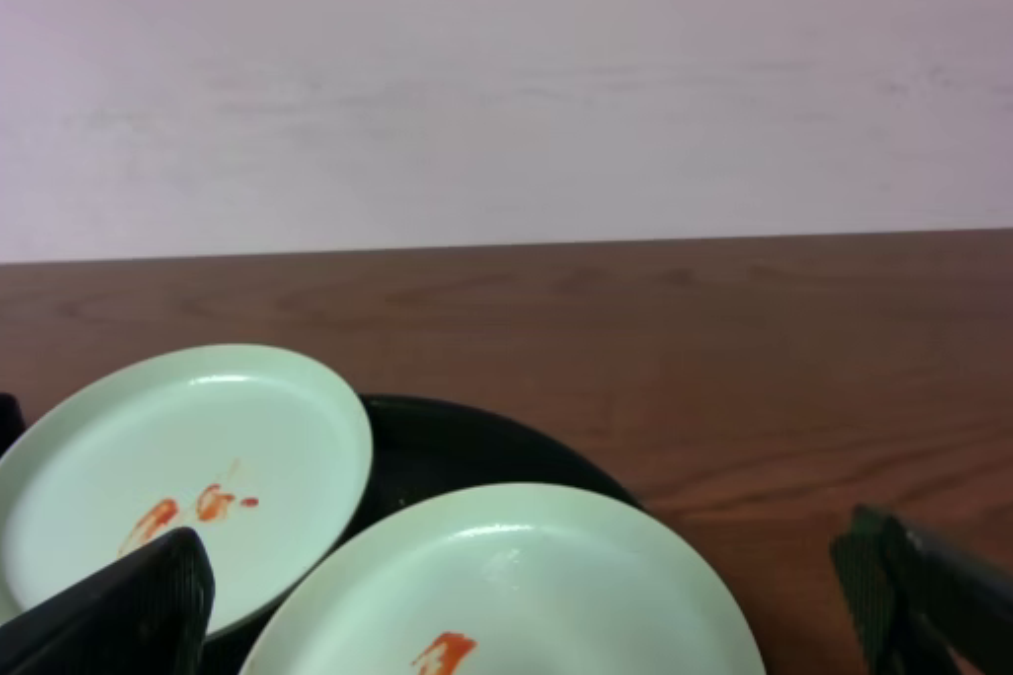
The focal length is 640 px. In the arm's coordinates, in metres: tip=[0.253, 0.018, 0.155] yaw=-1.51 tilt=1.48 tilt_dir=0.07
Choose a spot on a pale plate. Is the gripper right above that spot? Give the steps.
Pale plate: at (526, 571)
Where the gripper would land: below the image
Error right in the image ≈ -0.001 m
Error up in the image ≈ 0.128 m
Image right, in the arm's axes = (cos(yaw), sin(yaw)) = (cos(-1.51), sin(-1.51)) = (0.061, -0.998)
Image up, in the arm's axes = (-sin(yaw), cos(yaw)) = (0.998, 0.061)
Move = error right × image right + error up × image up = -0.001 × (0.061, -0.998) + 0.128 × (0.998, 0.061) = (0.128, 0.009) m
Target = tip + move = (0.253, 0.018) + (0.128, 0.009) = (0.381, 0.027) m
Length of the move = √(0.128² + 0.009²) = 0.128 m
Lined up (within 0.02 m)? 0.128 ≥ 0.02, so no
